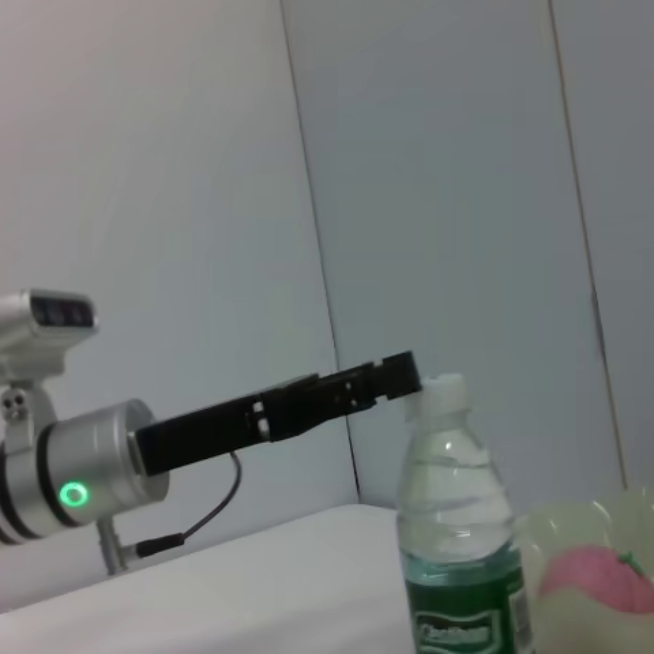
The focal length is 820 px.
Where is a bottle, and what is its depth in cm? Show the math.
Location: (458, 552)
Endpoints: (398, 528), (509, 511)
Size in the image = √((509 − 398)² + (528 − 511)²) = 112 px
True size ≈ 5.5 cm
Depth = focal length × true size ÷ size in the image = 820 × 5.5 ÷ 112 = 40.3 cm
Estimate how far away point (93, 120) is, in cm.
84.2
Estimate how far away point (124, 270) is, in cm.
85.0
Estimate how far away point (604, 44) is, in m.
0.59
